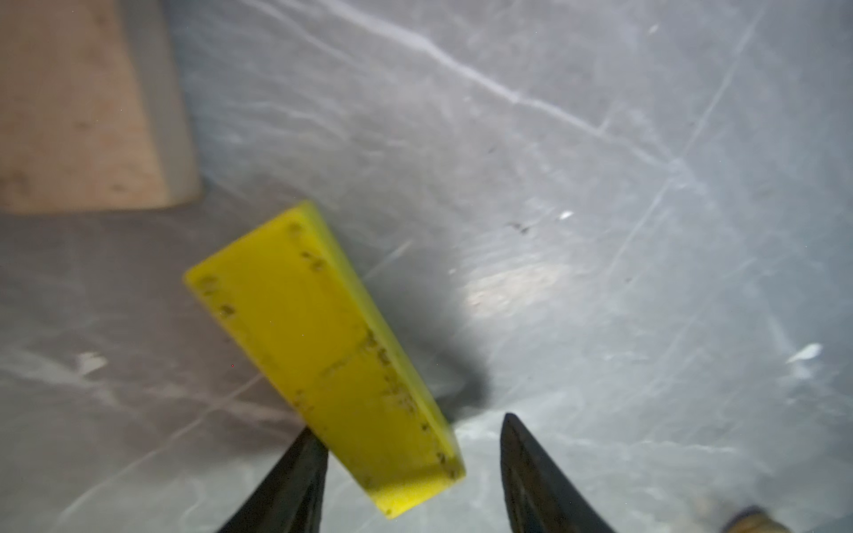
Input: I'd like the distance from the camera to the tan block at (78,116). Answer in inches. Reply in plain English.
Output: Its depth is about 2.1 inches.
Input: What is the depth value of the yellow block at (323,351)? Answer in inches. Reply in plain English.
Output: About 2.8 inches.
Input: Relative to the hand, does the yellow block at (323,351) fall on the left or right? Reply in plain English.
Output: Pretty sure it's left.
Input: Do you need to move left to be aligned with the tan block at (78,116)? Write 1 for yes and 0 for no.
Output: 1
